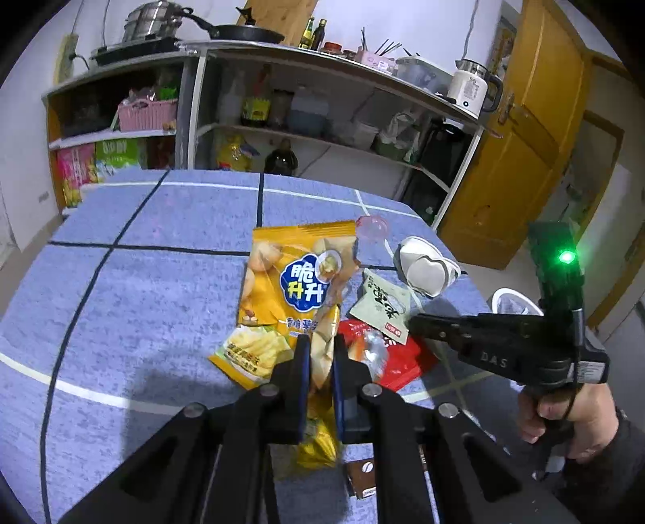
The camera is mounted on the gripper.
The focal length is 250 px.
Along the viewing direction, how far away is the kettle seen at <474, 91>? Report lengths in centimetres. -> 56.5
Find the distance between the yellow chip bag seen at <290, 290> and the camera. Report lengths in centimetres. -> 14.5
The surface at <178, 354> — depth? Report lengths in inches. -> 5.8
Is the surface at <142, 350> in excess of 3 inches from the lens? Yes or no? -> Yes.
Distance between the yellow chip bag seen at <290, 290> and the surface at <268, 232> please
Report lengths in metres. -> 0.046
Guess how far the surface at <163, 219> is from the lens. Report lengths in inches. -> 9.6
